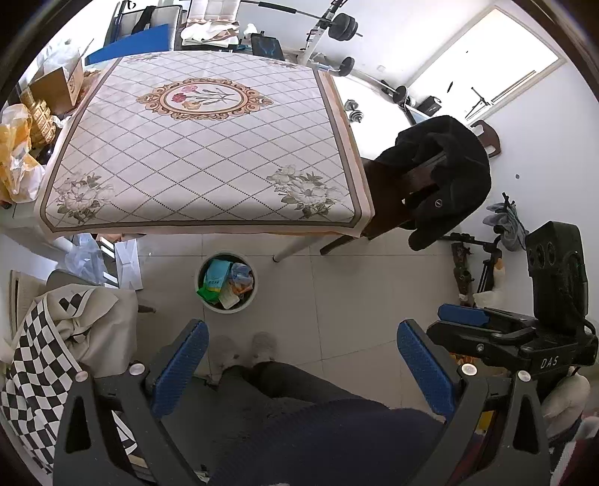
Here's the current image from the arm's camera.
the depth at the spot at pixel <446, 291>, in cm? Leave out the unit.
171.8
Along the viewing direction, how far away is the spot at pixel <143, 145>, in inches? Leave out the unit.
16.3
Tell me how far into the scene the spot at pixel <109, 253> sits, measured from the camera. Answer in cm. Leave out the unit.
83.7
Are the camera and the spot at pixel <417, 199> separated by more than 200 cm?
nope
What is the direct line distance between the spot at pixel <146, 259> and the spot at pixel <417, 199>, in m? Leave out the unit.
1.447
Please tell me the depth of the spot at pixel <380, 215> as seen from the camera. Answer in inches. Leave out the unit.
43.8
